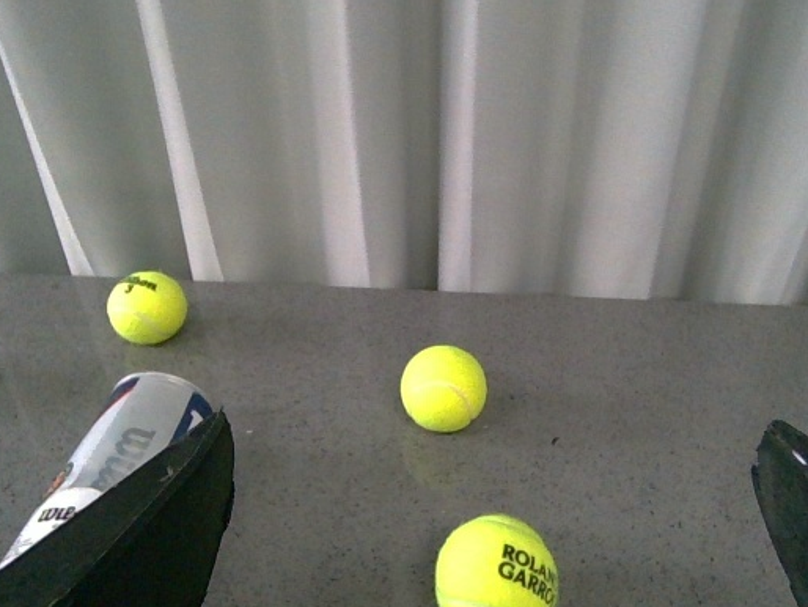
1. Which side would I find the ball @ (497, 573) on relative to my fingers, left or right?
right
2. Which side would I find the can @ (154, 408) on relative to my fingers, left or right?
left
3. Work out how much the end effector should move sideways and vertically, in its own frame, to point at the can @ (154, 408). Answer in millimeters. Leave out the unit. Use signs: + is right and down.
(-191, 200)
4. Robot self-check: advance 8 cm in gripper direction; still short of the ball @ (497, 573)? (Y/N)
Y
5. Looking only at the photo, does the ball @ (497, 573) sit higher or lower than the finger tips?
lower
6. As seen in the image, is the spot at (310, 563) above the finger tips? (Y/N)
N
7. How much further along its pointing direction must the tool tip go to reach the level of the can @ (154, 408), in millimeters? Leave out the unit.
240
